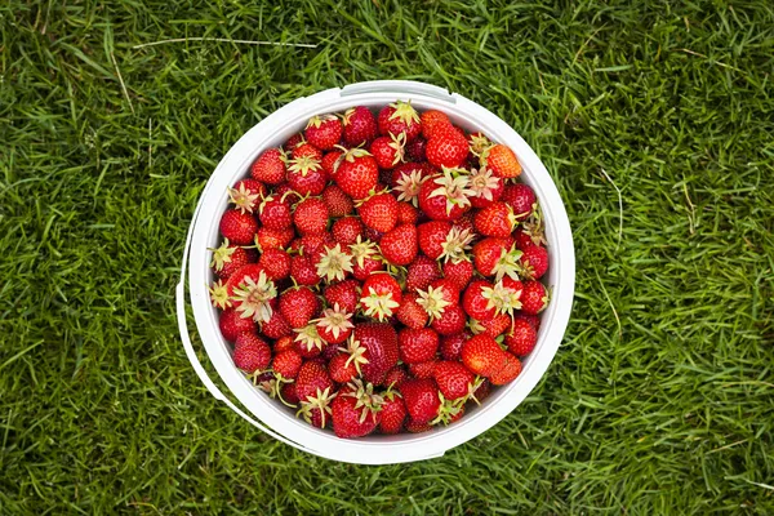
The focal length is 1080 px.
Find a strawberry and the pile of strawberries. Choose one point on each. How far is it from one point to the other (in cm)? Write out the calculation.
Strawberry: at (377, 350), depth ≈ 69.6 cm
Pile of strawberries: at (381, 271), depth ≈ 71.0 cm
Gap in the image plane ≈ 5.1 cm
Depth gap = 71.0 - 69.6 = 1.4 cm
Straight-line distance = √(gap in the image plane² + depth gap²) = √(5.1² + 1.4²) = 5.3 cm
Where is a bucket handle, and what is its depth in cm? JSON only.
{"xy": [194, 354], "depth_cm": 70.9}
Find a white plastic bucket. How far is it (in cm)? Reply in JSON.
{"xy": [281, 414], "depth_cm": 71.4}
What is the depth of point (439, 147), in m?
0.703
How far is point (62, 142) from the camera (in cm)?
84.7
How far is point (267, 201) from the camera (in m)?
0.716
